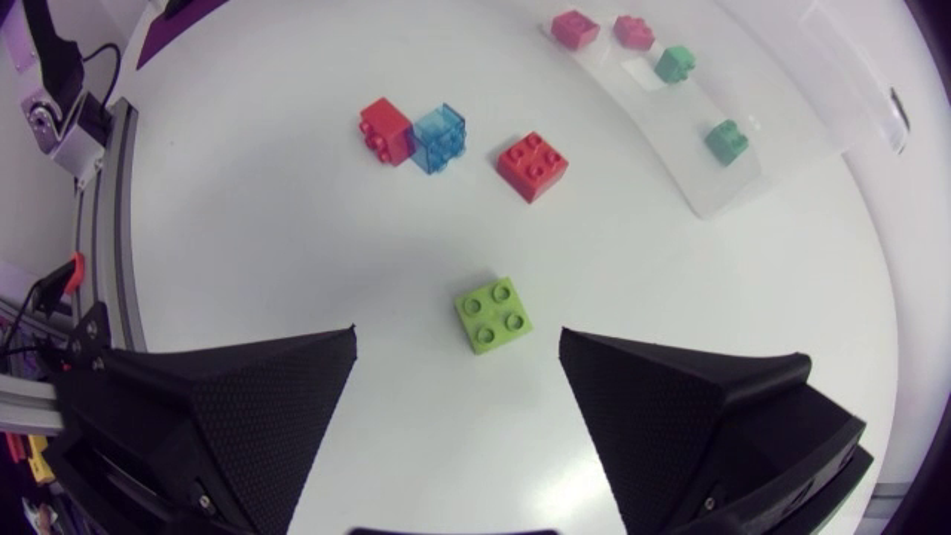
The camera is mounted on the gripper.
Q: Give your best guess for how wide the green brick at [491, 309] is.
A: 3.2cm
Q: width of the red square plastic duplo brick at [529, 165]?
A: 3.3cm
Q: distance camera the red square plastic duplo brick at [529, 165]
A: 19.3cm
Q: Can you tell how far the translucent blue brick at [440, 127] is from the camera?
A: 18.9cm
